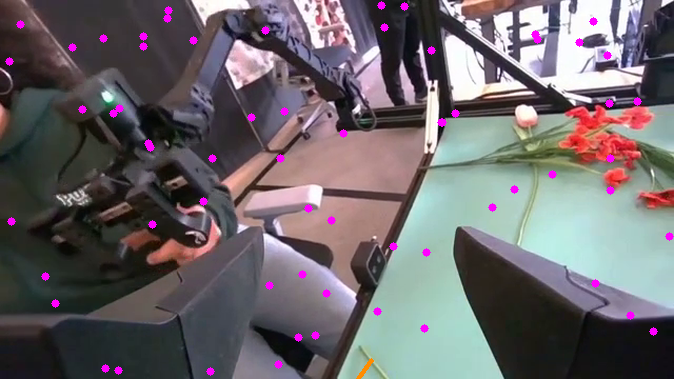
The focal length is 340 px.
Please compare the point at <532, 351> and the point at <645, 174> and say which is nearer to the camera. The point at <532, 351>.
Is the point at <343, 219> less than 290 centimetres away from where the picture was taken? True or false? True.
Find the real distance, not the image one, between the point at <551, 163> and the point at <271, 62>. ~294.5 centimetres.
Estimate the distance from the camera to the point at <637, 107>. ~50.2 centimetres.
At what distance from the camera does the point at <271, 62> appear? ~311.9 centimetres.
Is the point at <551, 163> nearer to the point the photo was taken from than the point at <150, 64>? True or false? True.
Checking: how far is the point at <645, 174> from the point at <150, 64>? ~257.6 centimetres.
